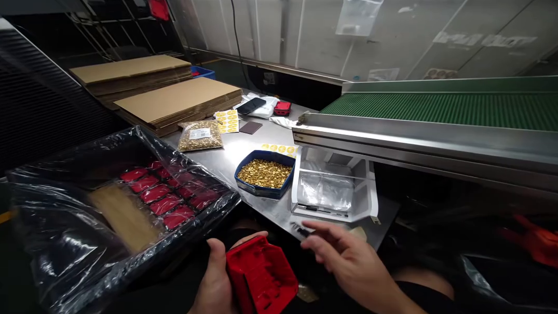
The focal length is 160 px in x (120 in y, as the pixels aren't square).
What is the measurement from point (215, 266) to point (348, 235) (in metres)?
0.183

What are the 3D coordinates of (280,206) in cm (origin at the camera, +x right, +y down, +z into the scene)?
(0.3, 19.5, 46.5)

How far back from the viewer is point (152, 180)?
23.50 inches

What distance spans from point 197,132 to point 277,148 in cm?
33.5

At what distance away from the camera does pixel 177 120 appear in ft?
2.250

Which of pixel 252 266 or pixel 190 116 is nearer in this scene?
pixel 252 266

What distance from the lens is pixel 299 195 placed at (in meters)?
0.465

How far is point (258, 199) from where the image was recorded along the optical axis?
0.477m

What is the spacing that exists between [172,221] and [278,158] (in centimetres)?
43.5

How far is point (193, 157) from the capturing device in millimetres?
608

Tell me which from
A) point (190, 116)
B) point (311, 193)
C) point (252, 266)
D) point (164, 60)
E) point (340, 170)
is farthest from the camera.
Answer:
point (164, 60)

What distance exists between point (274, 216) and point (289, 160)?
0.231m

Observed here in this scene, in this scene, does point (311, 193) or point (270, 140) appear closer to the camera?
point (311, 193)

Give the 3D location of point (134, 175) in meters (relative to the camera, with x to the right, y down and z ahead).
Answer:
(-0.576, 0.098, 0.605)

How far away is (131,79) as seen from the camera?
0.794 m

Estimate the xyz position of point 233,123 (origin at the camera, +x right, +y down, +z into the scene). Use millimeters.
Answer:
(-209, -199, 739)

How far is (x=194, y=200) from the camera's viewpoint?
539 mm

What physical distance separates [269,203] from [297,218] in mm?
98

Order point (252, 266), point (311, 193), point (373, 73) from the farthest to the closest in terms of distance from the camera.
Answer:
point (373, 73)
point (311, 193)
point (252, 266)

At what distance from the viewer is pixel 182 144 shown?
0.606 m

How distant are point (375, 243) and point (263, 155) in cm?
43.7

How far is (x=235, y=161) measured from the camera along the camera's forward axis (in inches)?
22.92
